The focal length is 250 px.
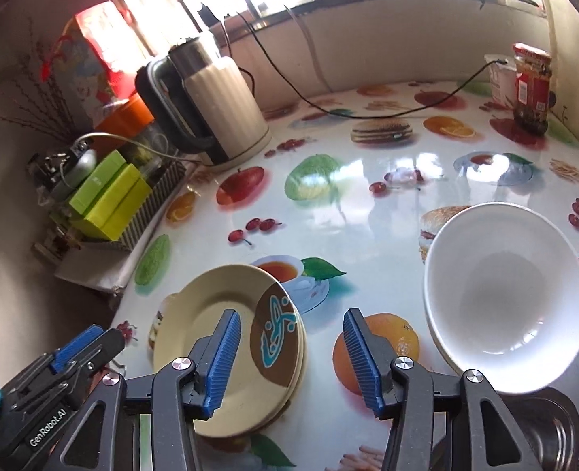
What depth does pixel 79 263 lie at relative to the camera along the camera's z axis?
0.520 meters

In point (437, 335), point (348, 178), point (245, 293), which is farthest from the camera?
point (348, 178)

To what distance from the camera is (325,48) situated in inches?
16.27

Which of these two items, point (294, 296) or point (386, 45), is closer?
point (294, 296)

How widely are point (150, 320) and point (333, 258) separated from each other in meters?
0.236

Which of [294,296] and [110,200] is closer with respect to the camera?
[294,296]

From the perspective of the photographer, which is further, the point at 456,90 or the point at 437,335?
the point at 456,90

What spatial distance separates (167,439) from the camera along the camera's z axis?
4.0 centimetres

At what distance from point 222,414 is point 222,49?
0.648 meters

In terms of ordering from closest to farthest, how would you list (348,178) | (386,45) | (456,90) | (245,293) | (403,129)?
(245,293)
(348,178)
(403,129)
(456,90)
(386,45)

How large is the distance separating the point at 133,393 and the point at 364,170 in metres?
0.297

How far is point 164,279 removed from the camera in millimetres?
300

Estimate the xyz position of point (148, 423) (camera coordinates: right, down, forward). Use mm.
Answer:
(-151, 197, 176)

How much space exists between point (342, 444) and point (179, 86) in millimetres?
456

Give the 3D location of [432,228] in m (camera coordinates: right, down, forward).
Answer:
(0.131, -0.008, 0.202)

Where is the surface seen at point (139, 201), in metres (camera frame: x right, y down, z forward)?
(-0.311, -0.074, 0.449)

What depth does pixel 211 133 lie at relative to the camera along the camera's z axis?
363 mm

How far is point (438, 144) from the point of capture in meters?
0.266

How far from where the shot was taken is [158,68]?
25.0 cm

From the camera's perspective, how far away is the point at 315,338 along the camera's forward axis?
183 millimetres

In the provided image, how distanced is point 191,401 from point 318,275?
16.9cm

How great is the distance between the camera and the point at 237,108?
1.176 feet

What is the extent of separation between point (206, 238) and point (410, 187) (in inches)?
10.10
